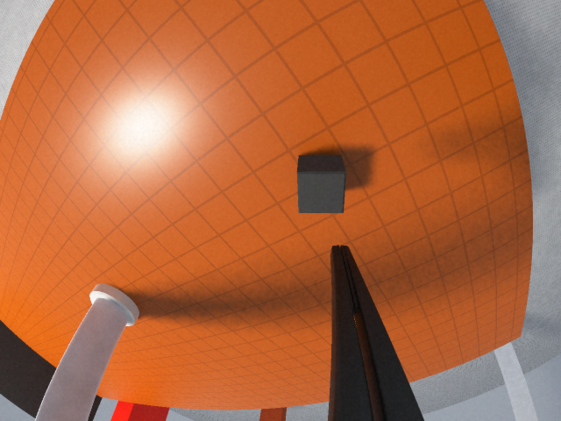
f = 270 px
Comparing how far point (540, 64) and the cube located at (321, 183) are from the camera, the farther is point (540, 64).
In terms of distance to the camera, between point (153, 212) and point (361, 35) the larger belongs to point (153, 212).
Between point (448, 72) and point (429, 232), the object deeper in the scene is point (429, 232).
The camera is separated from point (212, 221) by 271 mm.
